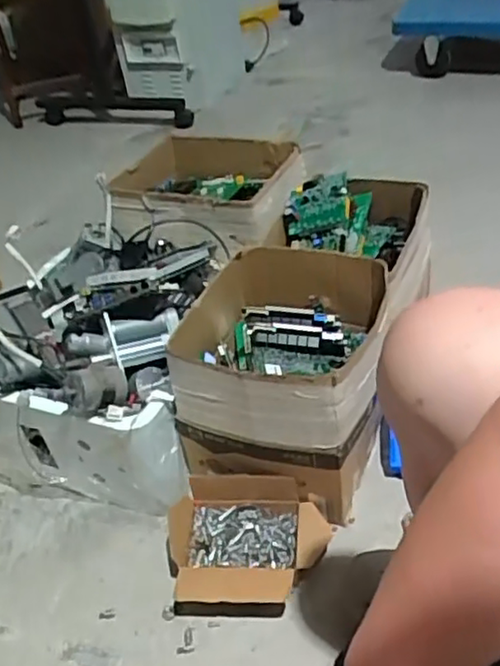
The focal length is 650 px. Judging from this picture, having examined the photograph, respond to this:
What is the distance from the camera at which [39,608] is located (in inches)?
35.51

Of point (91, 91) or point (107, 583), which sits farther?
point (91, 91)

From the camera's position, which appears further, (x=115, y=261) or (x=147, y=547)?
(x=115, y=261)

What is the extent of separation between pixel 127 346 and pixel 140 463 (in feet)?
0.544

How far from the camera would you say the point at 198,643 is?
0.829m

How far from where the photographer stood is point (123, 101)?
6.284 feet

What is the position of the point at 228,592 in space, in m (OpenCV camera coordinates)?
(-0.028, 0.335, 0.818)

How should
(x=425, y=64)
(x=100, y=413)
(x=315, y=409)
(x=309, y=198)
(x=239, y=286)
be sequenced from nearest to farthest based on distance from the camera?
(x=315, y=409), (x=100, y=413), (x=239, y=286), (x=309, y=198), (x=425, y=64)

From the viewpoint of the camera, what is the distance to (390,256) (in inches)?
45.26

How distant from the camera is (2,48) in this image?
6.858 ft

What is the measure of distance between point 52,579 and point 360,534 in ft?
1.496

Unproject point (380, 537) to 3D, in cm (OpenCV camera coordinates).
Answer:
(19.2, 30.0, 92.4)

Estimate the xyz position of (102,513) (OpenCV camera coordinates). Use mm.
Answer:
(-231, 284, 1013)

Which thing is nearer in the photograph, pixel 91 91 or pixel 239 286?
pixel 239 286

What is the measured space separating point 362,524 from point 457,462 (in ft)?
1.963

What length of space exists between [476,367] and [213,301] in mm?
581

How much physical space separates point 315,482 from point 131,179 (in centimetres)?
62.4

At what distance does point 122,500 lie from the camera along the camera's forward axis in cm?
100.9

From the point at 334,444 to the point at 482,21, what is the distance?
1755 millimetres

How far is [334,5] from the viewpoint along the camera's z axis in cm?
252.5

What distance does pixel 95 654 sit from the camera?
0.840 metres

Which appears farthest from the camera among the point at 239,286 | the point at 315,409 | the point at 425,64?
the point at 425,64

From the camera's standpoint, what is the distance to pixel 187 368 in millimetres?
826
